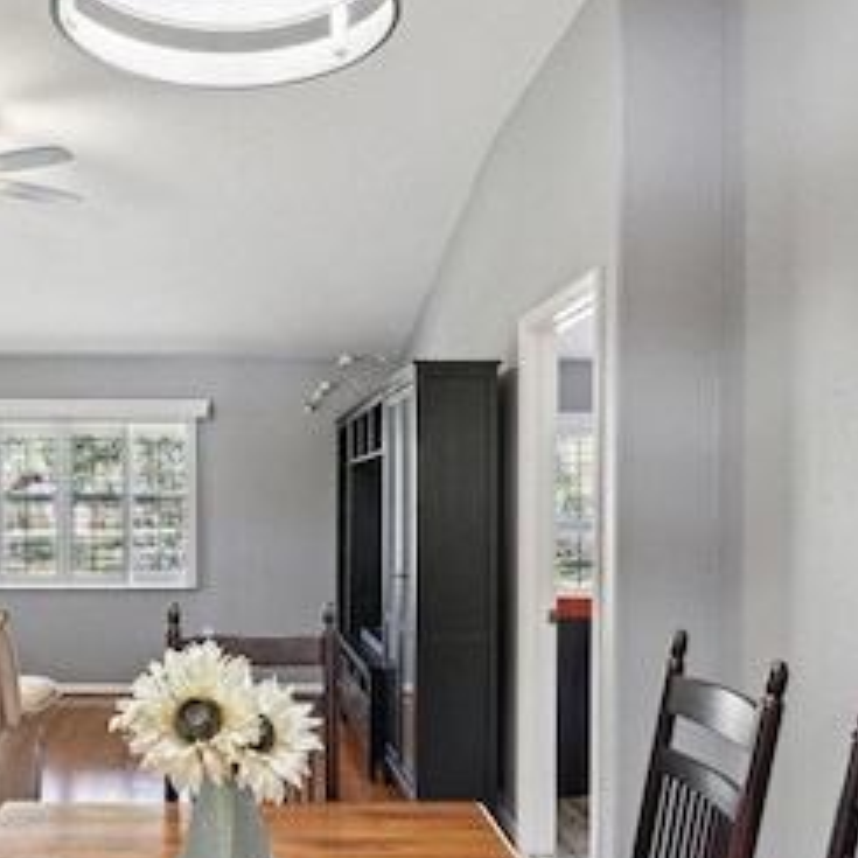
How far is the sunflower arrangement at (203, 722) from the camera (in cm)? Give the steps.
Opposite edges: (138, 676), (302, 790)
Actual span ≈ 22.9 cm
Apparent span = √((302 − 138)² + (790 − 676)²) = 200 px
Focal length ≈ 1140 px
Depth = focal length × actual span ÷ apparent span = 1140 × 22.9 ÷ 200 = 130.5 cm
